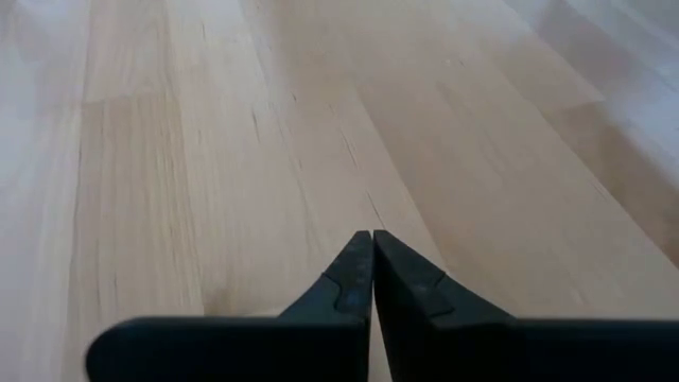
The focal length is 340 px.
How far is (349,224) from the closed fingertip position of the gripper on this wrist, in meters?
0.040

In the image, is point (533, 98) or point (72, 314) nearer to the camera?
point (72, 314)

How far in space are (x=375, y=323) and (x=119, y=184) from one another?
0.418 feet

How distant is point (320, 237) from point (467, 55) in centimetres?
15.5

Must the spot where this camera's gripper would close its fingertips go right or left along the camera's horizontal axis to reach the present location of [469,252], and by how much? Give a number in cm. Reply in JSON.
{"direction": "right", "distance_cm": 4.5}

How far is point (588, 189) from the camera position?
16.4 centimetres

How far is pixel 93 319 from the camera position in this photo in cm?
12.4

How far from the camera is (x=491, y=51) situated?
22.0cm

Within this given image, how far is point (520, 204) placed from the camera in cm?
15.8

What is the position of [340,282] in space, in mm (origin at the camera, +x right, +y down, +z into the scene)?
(0, 19, 70)

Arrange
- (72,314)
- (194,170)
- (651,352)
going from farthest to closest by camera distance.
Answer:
(194,170), (72,314), (651,352)

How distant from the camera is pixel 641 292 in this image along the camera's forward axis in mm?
137

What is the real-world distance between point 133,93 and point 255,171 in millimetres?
88

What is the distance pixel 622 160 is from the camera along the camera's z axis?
174 millimetres

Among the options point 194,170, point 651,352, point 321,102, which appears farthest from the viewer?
point 321,102

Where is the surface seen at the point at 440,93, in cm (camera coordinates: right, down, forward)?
(5.9, -5.5, 19.6)

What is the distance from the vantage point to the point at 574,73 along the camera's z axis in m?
0.211

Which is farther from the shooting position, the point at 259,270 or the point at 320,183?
the point at 320,183

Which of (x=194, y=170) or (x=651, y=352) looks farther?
(x=194, y=170)

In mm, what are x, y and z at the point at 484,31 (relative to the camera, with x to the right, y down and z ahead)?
(99, -108, 231)

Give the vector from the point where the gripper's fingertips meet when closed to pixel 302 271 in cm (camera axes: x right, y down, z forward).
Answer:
(-2.4, 1.4, 2.8)

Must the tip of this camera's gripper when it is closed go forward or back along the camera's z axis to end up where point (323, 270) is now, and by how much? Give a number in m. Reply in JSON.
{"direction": "forward", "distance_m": 0.028}

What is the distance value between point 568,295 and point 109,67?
0.258 m

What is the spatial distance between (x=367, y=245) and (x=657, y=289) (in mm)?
134

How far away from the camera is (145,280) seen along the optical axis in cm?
13.2

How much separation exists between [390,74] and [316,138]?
0.217 ft

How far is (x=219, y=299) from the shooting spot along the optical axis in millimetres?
130
